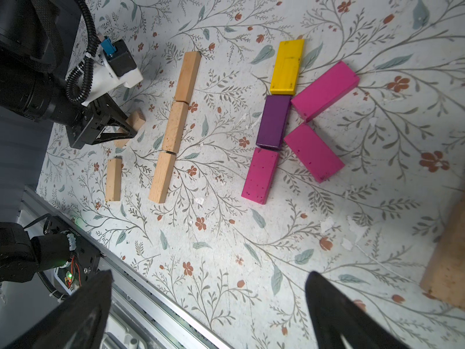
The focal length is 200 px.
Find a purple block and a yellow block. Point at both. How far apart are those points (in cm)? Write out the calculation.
Purple block: pixel (277, 103), depth ≈ 23.7 cm
Yellow block: pixel (289, 55), depth ≈ 23.6 cm
Offset across the image ≈ 5.6 cm
Depth offset = 23.7 - 23.6 = 0.1 cm
Total distance = √(offset across the image² + depth offset²) = √(5.6² + 0.1²) = 5.6 cm
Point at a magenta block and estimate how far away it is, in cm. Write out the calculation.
Location: (339, 79)
Edges: (316, 80), (334, 102)
Size in pixels = √((334 - 316)² + (102 - 80)²) = 28 px
True size ≈ 3.1 cm
Depth = focal length × true size / size in pixels = 200 × 3.1 / 28 = 22.1 cm
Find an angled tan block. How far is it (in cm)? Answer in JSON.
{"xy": [178, 110], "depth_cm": 31.0}
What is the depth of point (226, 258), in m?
0.258
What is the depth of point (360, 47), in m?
0.214
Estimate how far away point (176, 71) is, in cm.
34.3
